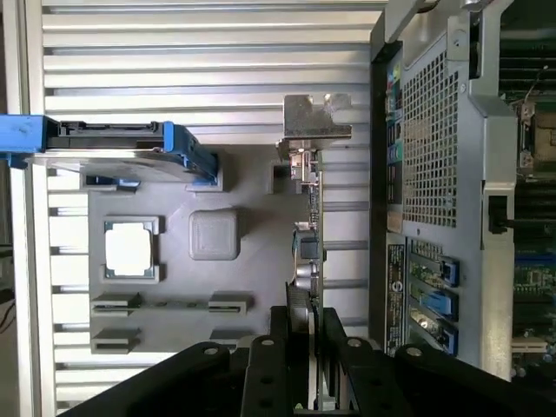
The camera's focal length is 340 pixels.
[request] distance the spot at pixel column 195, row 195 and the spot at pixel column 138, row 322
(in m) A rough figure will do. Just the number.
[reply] 0.14
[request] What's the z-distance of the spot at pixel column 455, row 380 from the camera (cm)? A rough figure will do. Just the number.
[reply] 9
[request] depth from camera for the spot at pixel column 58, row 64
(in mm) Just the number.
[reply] 340
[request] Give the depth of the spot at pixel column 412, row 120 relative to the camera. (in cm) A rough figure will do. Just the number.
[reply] 27
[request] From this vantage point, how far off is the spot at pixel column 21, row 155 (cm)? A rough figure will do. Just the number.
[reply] 19
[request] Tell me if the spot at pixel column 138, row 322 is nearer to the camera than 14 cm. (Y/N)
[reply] N
